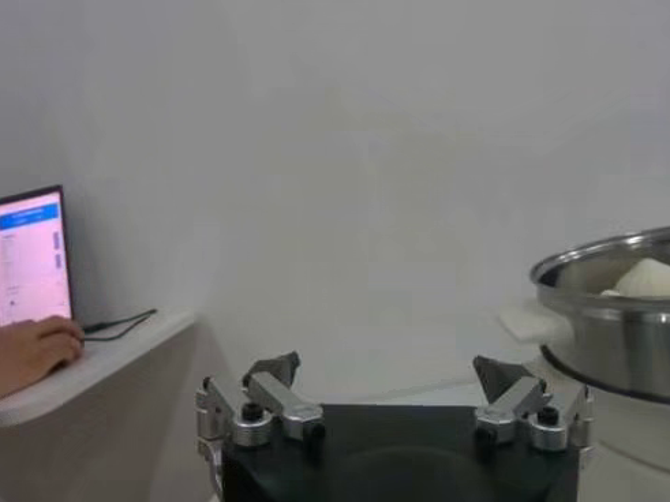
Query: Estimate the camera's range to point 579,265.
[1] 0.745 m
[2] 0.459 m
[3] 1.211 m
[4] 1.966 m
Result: [2]
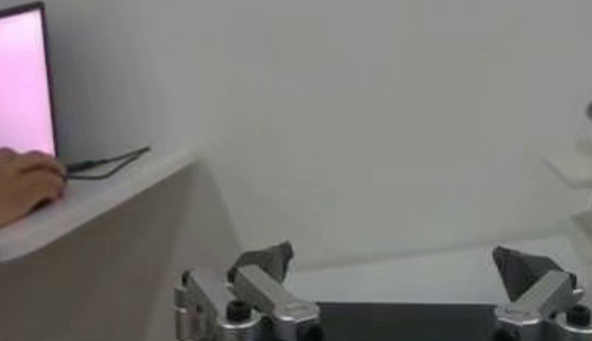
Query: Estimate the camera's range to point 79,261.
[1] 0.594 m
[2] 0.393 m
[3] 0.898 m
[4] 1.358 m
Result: [3]
